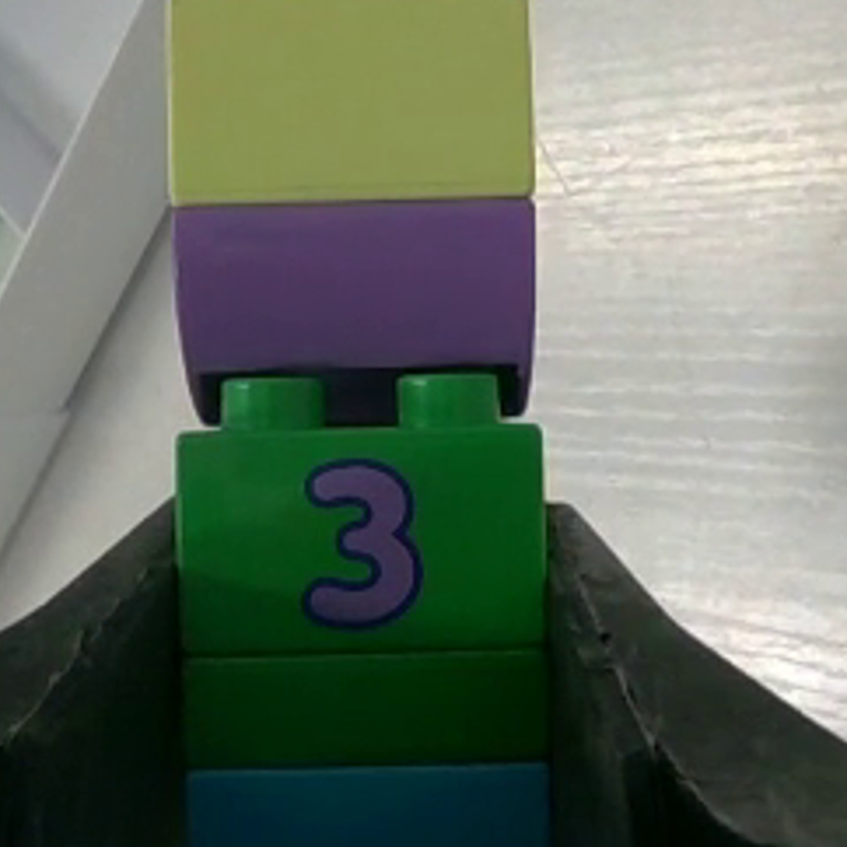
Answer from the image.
Q1. Along whichever side is longest, how long is the green brick near column 330, row 540?
A1. 0.032 meters

Q2. Can I get the width of the green brick near column 330, row 540?
A2. 0.019 meters

Q3. So how far away from us is the purple brick near column 351, row 295 in this picture?
A3. 0.121 meters

